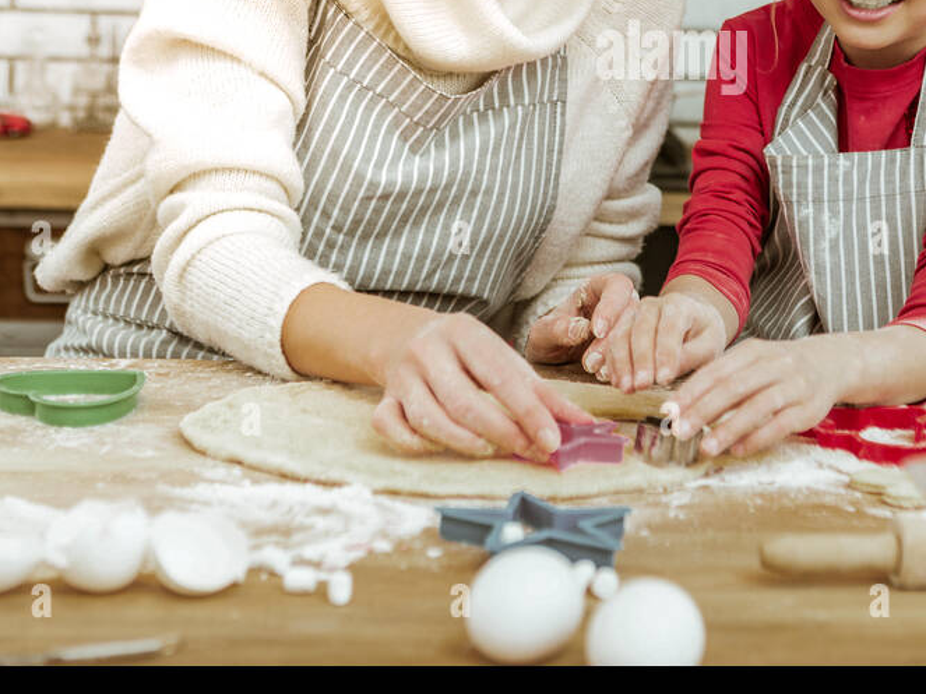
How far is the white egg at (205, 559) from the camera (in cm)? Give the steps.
Edge pixels: (149, 552), (249, 552)
True size across the line of sight ≈ 6.0 cm
Size in the image = 249 - 149 = 100 px
Focal length ≈ 1510 px
Depth = focal length · true size / size in the image = 1510 · 6.0 / 100 = 90.6 cm
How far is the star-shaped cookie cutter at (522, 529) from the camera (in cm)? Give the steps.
Edge pixels: (438, 513), (623, 534)
True size across the line of sight ≈ 11.7 cm
Size in the image = √((623 - 438)² + (534 - 513)²) = 186 px
Depth = focal length · true size / size in the image = 1510 · 11.7 / 186 = 95.0 cm
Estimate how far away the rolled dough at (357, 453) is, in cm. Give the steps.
Edge pixels: (195, 411), (672, 490)
True size across the line of sight ≈ 36.4 cm
Size in the image = √((672 - 195)² + (490 - 411)²) = 483 px
Depth = focal length · true size / size in the image = 1510 · 36.4 / 483 = 113.8 cm
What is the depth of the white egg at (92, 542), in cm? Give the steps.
Edge pixels: (46, 547), (148, 547)
True size across the line of sight ≈ 6.0 cm
Size in the image = 148 - 46 = 102 px
Depth = focal length · true size / size in the image = 1510 · 6.0 / 102 = 88.8 cm
